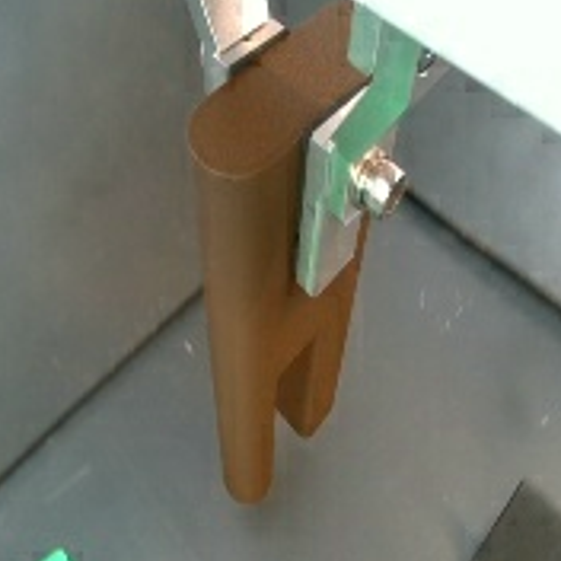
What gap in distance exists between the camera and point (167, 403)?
0.997 feet

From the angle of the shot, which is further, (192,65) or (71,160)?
(192,65)

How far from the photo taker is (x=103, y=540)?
0.857 ft

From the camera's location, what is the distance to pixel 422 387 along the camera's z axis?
314mm

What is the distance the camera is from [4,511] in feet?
0.874

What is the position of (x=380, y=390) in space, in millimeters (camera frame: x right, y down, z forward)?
(62, 52, 312)

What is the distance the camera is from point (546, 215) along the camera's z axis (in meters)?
0.343

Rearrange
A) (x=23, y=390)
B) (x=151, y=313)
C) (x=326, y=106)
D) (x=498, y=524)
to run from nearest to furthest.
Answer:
(x=326, y=106)
(x=498, y=524)
(x=23, y=390)
(x=151, y=313)

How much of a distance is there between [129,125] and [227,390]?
0.610ft

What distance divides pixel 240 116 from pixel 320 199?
25 millimetres

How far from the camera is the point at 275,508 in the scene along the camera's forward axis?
27.3cm

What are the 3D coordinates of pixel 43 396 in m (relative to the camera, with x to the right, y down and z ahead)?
(-0.139, 0.051, 0.282)

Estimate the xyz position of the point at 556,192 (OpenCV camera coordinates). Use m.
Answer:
(0.181, -0.043, 0.341)

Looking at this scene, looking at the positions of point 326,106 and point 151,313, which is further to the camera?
point 151,313

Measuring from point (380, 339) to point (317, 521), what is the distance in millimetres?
103

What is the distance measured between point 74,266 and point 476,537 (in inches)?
10.07

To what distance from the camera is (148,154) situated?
1.048 ft

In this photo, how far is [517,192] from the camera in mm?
352

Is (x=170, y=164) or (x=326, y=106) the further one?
(x=170, y=164)

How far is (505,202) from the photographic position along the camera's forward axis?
35.5 centimetres

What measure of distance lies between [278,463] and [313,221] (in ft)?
0.594

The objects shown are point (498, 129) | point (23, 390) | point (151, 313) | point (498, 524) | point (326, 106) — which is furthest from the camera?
point (498, 129)

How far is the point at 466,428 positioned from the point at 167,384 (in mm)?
184
